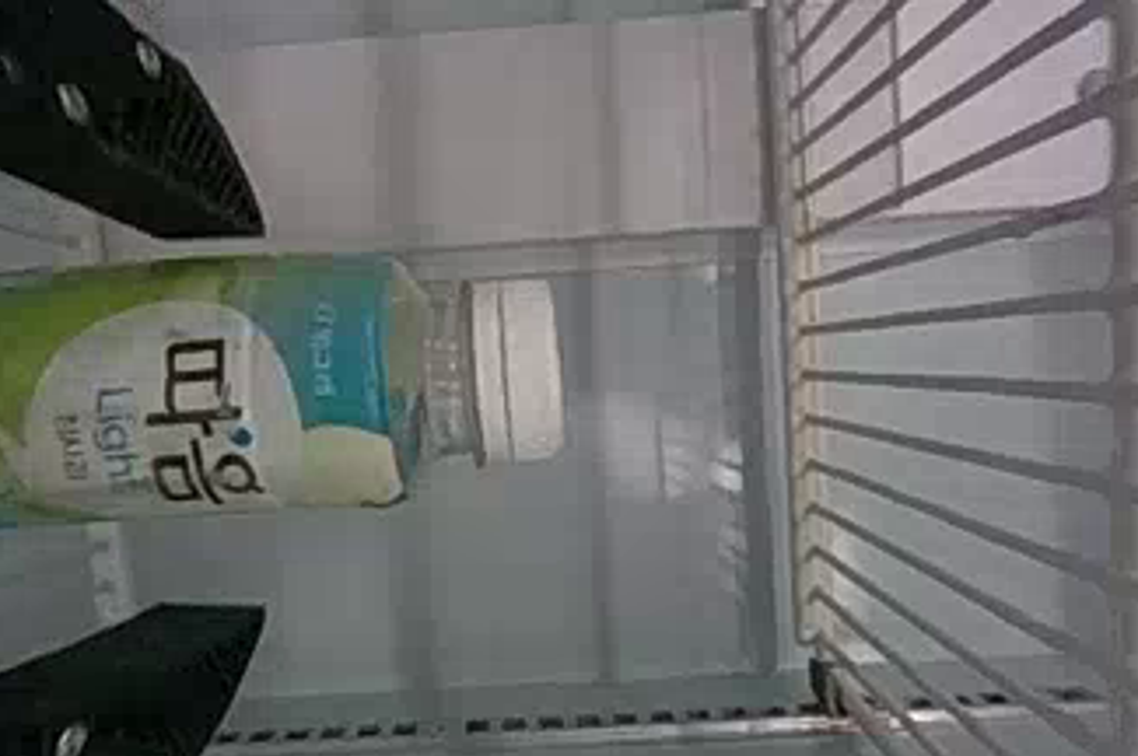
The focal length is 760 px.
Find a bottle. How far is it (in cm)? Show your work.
Location: (232, 383)
Opposite edges: (214, 261), (230, 513)
Apparent size = √((230 - 214)² + (513 - 261)²) = 253 px
True size ≈ 5.2 cm
Depth = focal length × true size / apparent size = 760 × 5.2 / 253 = 15.6 cm
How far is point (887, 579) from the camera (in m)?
0.32
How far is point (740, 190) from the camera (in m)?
0.30
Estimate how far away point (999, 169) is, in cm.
29.3
